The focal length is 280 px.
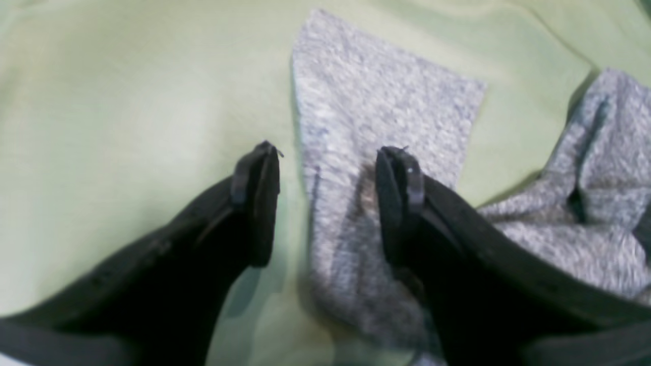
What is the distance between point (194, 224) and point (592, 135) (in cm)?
21.9

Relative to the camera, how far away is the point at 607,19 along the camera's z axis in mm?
203

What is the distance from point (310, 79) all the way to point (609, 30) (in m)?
0.232

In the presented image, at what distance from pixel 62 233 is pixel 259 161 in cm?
9.1

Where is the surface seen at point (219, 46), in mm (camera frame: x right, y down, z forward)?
(-57, -72, 141)

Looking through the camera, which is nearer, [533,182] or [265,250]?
[265,250]

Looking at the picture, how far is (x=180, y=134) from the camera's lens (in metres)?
0.127

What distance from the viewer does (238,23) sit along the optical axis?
14.6 centimetres

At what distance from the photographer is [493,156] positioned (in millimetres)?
156

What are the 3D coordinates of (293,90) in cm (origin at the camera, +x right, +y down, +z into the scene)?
(-1.9, -4.9, 14.3)

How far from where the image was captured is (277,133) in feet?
0.446

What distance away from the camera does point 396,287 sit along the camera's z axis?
12.2 centimetres

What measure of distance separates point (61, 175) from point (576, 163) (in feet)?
0.856

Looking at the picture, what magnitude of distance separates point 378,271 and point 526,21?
0.650 ft

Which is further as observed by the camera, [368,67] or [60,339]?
[368,67]

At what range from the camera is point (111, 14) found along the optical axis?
5.34 inches

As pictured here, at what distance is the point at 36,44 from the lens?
0.126 m

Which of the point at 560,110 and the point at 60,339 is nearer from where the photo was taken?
the point at 60,339

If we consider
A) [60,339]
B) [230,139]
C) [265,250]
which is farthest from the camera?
[230,139]

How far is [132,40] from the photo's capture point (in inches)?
5.28

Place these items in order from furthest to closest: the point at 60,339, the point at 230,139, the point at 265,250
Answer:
1. the point at 230,139
2. the point at 265,250
3. the point at 60,339

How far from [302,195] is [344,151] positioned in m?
0.029

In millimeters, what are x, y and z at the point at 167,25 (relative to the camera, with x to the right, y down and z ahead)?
(-83, -82, 139)
